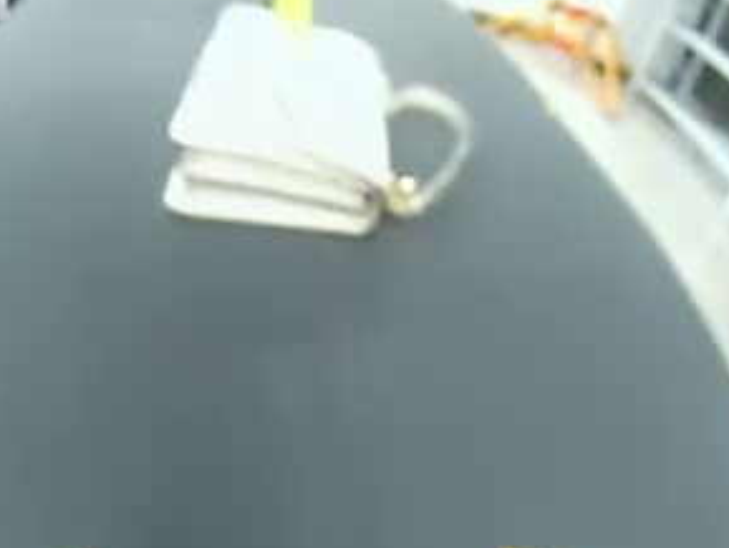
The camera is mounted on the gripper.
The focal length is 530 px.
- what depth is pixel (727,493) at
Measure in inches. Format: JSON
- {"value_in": 11.0}
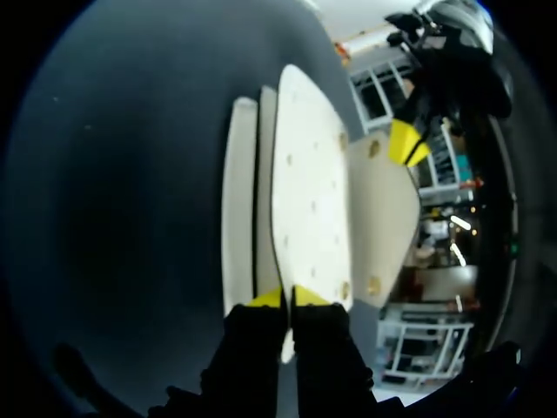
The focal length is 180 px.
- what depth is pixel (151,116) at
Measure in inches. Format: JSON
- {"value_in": 3.6}
